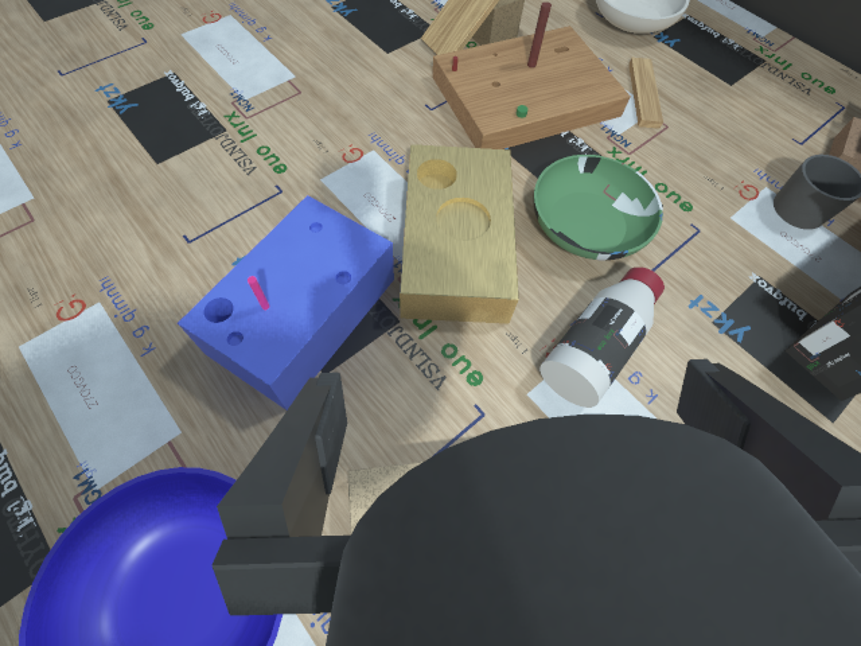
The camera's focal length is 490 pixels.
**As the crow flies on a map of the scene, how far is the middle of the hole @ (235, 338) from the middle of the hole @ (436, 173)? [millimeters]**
202

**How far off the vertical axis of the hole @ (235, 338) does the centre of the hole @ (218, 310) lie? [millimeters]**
25

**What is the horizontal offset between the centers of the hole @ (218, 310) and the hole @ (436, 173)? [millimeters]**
197

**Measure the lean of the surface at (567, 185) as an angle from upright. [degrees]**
51

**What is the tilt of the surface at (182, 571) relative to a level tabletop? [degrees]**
0

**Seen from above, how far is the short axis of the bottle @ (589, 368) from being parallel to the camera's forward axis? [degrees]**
50

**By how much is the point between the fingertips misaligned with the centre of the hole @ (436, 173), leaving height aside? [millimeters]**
247

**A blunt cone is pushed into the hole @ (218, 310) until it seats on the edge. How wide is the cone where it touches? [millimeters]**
19

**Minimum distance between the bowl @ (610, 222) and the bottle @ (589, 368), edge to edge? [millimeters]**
13

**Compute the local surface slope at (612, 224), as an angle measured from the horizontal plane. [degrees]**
0

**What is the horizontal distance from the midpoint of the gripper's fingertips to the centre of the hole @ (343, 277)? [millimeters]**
156

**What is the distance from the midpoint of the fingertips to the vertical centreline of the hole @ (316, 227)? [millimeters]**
204

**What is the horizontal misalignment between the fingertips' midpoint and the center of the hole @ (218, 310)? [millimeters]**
188

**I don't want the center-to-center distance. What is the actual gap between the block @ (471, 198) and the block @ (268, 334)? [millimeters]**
7

